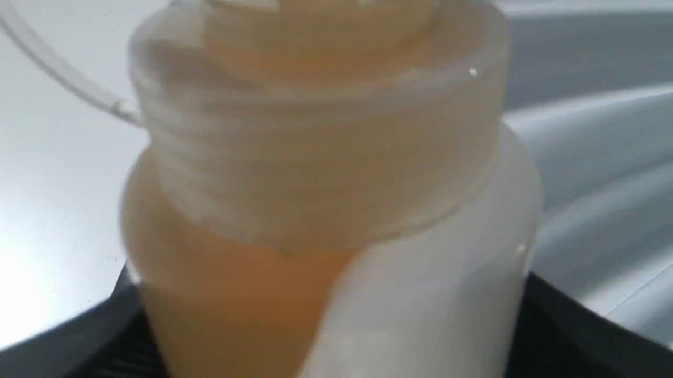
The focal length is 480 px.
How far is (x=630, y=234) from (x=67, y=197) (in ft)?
2.55

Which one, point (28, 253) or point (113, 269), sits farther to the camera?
point (113, 269)

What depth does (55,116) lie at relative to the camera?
0.32m

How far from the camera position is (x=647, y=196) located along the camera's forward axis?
743 millimetres

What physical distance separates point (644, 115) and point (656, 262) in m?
0.25

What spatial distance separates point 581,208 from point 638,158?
0.360ft

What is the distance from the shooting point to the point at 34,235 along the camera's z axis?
0.37 m

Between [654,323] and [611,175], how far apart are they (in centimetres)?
27.0

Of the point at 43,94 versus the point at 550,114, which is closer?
the point at 43,94

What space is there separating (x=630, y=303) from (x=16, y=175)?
2.822 feet

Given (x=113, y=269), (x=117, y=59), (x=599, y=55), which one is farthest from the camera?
(x=599, y=55)

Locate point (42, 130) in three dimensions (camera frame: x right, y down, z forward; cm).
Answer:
(-19.7, -2.0, 31.9)

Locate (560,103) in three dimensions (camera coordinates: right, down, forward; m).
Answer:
(0.313, -0.082, 0.686)

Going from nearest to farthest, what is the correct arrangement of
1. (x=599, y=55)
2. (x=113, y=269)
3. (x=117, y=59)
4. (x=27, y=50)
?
(x=27, y=50), (x=117, y=59), (x=113, y=269), (x=599, y=55)

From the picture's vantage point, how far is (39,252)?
38.8 cm

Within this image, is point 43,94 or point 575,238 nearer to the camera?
point 43,94

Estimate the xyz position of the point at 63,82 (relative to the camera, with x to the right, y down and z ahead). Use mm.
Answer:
(-179, -51, 311)

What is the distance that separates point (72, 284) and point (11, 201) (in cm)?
15.4

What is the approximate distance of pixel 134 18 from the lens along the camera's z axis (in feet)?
1.09

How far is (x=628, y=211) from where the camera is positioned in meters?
0.75

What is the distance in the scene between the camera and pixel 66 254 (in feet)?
1.38

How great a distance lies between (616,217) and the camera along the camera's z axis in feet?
2.49

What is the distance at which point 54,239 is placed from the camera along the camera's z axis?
39.5 centimetres
